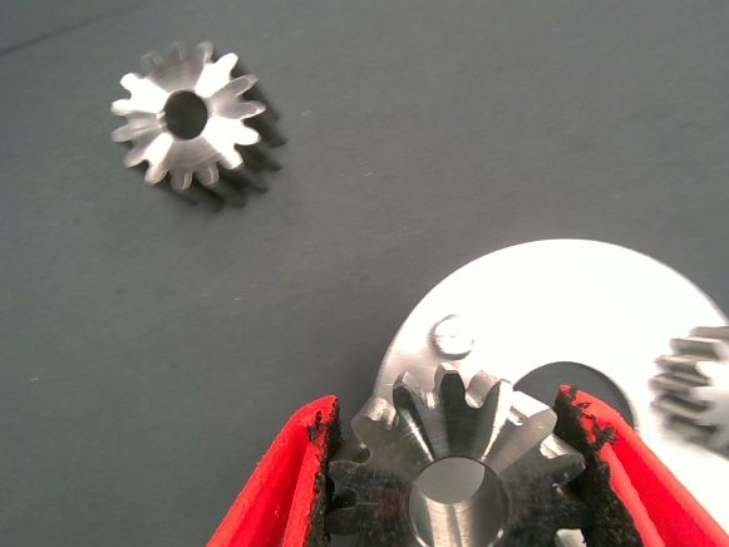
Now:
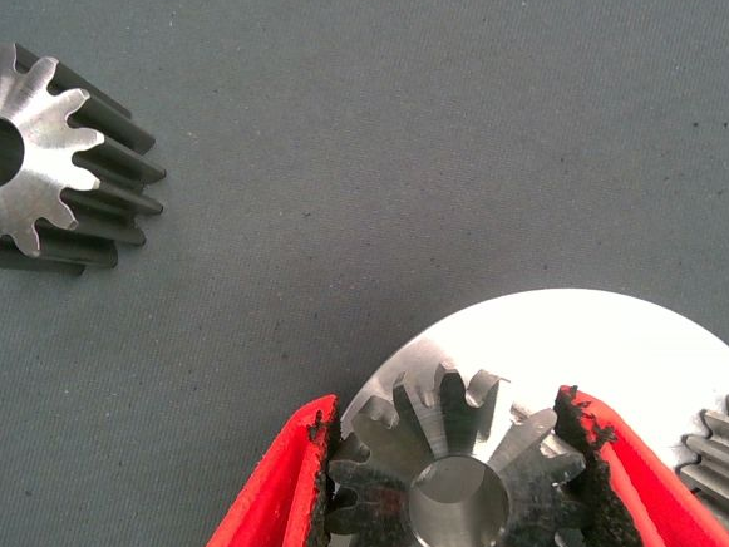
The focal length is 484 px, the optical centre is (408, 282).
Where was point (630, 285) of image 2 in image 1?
[626, 243]
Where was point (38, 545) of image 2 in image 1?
[178, 404]
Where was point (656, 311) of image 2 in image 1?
[643, 260]
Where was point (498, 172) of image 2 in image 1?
[531, 153]
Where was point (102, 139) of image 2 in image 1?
[259, 111]
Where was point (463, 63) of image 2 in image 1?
[509, 71]
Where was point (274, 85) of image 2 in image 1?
[368, 81]
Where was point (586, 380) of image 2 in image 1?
[587, 307]
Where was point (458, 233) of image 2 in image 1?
[498, 197]
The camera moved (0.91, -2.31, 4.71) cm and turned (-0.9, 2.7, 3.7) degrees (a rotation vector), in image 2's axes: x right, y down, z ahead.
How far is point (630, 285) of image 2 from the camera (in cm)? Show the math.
Same point in image 1: (626, 243)
Lens distortion: small
Without the rotation = (626, 243) rotated by (0.9, -2.7, -3.7) degrees = (596, 223)
Parallax in y = 223 - 285 = -62 px
Pixels from centre = 223 - 282 = -59 px
Depth = (focal length * move down - pixels from centre * move ahead) / parallax = (484 * (-2.31) - (-59) * 4.71) / (-62) = (-1118.04 - (-277.89)) / (-62) = -840.15 / (-62) = 13.6 cm
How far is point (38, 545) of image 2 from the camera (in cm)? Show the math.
Same point in image 1: (178, 404)
Lens distortion: small
Without the rotation = (178, 404) rotated by (0.9, -2.7, -3.7) degrees = (159, 414)
Parallax in y = 414 - 545 = -131 px
Pixels from centre = 414 - 282 = 132 px
Depth = (focal length * move down - pixels from centre * move ahead) / parallax = (484 * (-2.31) - 132 * 4.71) / (-131) = (-1118.04 - 621.72) / (-131) = -1739.76 / (-131) = 13.3 cm
